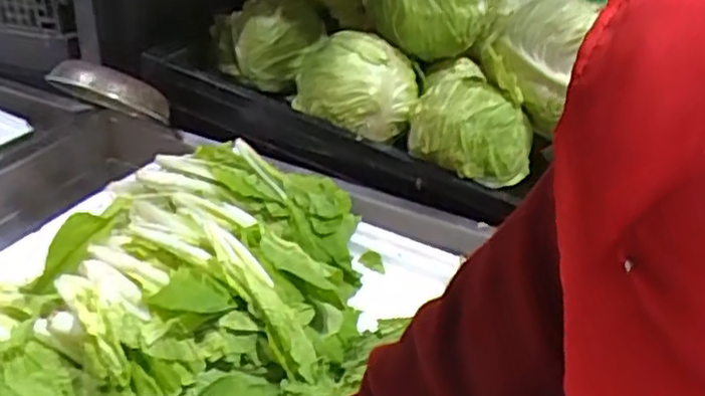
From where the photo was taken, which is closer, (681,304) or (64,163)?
(681,304)

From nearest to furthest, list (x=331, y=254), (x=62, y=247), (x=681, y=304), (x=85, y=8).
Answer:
(x=681, y=304) → (x=62, y=247) → (x=331, y=254) → (x=85, y=8)

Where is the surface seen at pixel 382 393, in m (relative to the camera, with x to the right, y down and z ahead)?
(0.014, 0.094, 0.344)

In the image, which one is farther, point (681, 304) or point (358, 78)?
point (358, 78)

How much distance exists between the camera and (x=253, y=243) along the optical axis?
75.0 centimetres

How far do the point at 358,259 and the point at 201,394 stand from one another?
1.034 ft

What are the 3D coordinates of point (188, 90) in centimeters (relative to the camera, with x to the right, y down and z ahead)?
(-25.1, -16.3, 108.9)

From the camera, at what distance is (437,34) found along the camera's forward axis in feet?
3.653

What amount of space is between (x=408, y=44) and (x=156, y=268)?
1.913 feet

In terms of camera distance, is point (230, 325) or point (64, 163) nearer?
point (230, 325)

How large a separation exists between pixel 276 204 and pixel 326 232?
69mm

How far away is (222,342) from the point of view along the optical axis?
2.139 ft

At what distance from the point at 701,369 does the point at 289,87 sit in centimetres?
105.4

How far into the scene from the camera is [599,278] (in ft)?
0.632

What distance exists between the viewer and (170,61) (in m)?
1.113

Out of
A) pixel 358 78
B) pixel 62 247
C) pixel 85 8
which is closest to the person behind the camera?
pixel 62 247

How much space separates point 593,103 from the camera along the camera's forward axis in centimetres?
20.3

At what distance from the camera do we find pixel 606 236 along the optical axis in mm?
193

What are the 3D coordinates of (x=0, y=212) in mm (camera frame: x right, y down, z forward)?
(-499, 21, 1011)

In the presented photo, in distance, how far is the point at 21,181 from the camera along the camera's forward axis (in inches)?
40.83

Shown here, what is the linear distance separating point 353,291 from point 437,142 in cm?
24.8

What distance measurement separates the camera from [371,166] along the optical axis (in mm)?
990

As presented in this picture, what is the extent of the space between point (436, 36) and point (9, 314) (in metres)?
0.722
